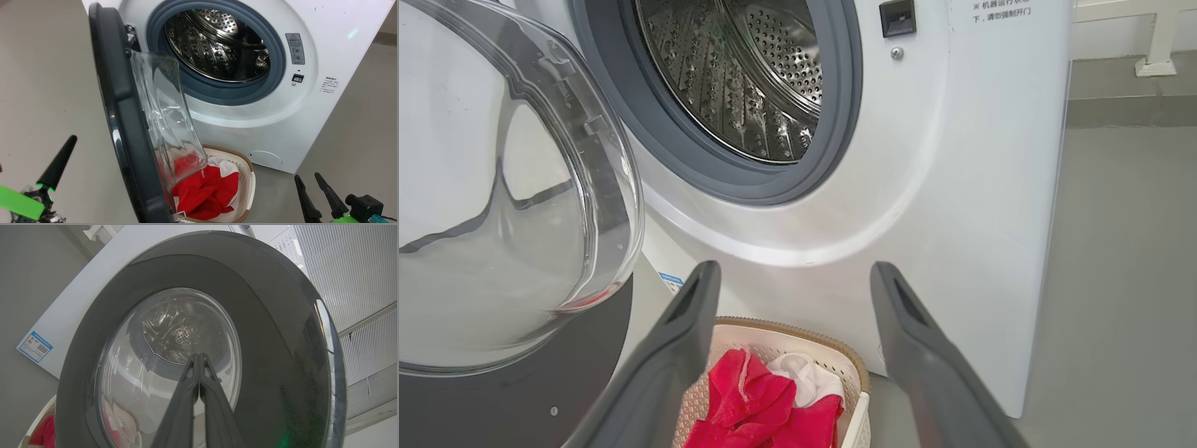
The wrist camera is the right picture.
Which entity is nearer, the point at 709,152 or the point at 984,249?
the point at 984,249

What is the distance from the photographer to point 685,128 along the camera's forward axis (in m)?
0.52

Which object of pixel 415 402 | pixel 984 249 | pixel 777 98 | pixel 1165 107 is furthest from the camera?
pixel 1165 107

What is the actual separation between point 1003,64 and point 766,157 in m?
0.36

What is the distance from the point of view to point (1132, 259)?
597mm

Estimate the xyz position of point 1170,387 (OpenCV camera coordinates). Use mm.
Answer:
(443, 195, 446)

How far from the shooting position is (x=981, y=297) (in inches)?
14.04

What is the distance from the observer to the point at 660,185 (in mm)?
531

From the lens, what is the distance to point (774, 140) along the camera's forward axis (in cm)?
59.8

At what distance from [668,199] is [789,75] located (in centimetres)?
30.0

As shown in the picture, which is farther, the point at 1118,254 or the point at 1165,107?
the point at 1165,107

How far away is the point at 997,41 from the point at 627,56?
1.379 ft

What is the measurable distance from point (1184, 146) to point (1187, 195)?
6.38 inches

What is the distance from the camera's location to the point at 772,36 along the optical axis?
0.62m

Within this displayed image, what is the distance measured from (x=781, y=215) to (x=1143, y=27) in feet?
3.25

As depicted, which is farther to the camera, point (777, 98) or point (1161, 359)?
point (777, 98)

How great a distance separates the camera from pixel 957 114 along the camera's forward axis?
0.845 feet

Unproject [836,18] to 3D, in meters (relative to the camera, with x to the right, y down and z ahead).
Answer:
(0.028, -0.152, 0.271)

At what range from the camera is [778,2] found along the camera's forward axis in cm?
57.9

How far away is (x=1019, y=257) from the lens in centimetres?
30.9

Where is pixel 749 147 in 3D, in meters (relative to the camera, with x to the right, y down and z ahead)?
(-0.072, -0.114, 0.554)

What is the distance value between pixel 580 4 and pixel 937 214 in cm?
42.7

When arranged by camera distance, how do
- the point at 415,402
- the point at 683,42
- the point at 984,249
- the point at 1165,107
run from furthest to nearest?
the point at 1165,107 > the point at 683,42 > the point at 984,249 > the point at 415,402
